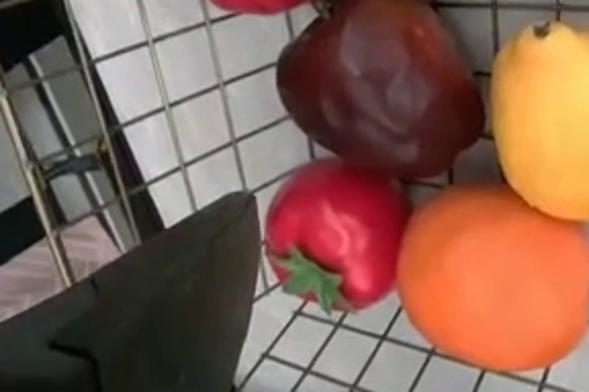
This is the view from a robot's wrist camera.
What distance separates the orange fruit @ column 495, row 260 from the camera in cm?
23.2 cm
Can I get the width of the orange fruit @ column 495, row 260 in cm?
7.3 cm
